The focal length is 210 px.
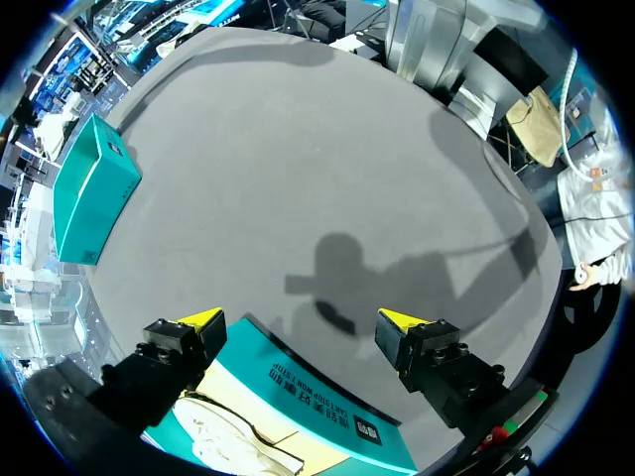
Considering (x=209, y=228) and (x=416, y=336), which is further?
(x=209, y=228)

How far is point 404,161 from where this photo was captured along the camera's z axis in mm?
334

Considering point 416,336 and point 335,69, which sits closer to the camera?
point 416,336

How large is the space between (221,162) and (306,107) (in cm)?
19.8

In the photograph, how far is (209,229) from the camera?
1.100ft

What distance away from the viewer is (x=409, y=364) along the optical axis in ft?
0.231

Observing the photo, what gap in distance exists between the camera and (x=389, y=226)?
1.046 feet

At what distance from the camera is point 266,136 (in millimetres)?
357

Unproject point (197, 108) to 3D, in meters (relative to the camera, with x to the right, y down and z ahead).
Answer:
(-0.279, -0.317, 0.387)

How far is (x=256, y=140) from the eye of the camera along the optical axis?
14.07 inches

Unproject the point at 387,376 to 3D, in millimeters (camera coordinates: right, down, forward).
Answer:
(127, 233, 280)

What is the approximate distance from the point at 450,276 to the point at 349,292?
18.2 cm

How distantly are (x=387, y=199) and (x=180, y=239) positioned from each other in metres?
0.375

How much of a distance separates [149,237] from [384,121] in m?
0.532

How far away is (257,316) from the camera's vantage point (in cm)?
30.8

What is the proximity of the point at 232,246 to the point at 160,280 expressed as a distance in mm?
180

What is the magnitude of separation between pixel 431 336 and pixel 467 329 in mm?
348

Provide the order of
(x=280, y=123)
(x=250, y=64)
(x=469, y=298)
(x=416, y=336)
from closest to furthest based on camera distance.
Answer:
(x=416, y=336) < (x=469, y=298) < (x=280, y=123) < (x=250, y=64)

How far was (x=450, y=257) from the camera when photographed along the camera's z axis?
0.996 feet

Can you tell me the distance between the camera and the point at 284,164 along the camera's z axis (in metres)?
0.346

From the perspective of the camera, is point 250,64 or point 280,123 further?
point 250,64

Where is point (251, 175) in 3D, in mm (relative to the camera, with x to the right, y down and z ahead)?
(-105, -110, 346)

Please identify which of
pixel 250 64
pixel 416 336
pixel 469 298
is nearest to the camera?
pixel 416 336
